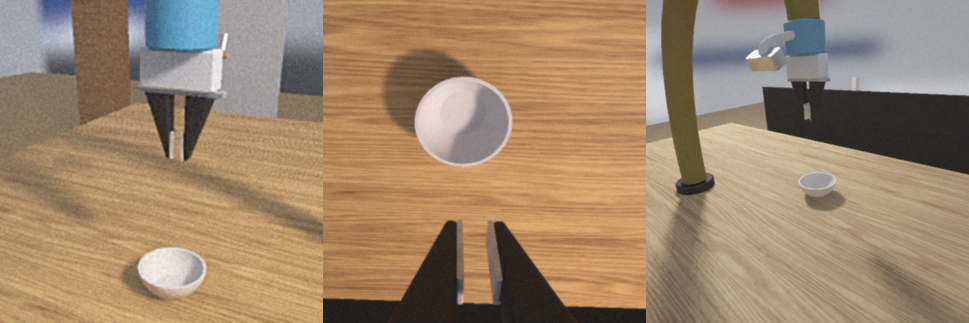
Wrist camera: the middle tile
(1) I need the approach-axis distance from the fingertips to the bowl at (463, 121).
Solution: ~166 millimetres.
